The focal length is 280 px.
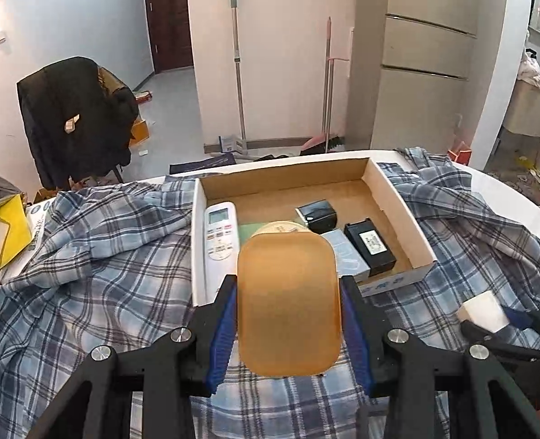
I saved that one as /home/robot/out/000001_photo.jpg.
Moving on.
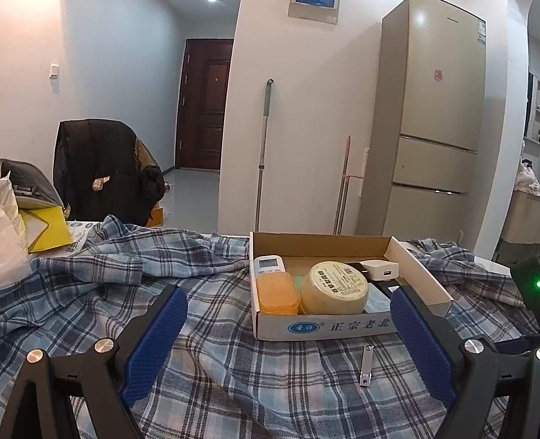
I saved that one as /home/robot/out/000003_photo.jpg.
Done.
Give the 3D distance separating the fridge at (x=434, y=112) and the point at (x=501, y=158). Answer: about 64cm
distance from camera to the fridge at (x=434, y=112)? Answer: about 114cm
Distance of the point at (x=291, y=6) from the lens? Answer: about 139cm
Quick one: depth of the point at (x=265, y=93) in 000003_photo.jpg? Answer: about 160cm
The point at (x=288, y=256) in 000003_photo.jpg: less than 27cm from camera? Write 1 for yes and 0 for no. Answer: 0
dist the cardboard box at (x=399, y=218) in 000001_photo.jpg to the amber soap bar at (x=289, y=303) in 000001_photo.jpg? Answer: about 25cm
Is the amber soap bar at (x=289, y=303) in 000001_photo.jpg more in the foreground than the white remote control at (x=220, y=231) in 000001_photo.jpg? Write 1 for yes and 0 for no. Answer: 1
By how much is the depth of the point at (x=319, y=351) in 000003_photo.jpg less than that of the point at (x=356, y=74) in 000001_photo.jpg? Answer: 112cm
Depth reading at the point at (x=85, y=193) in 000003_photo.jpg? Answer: about 123cm
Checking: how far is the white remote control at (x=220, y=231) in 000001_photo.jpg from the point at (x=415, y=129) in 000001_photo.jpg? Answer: about 134cm
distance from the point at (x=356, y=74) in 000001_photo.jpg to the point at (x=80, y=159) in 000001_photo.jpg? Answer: about 157cm
